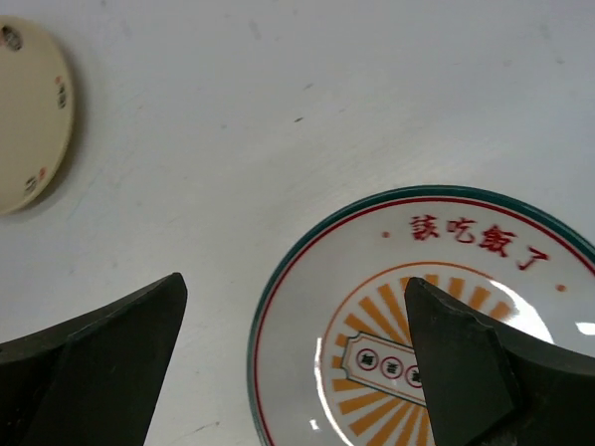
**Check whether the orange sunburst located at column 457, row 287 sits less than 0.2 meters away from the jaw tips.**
yes

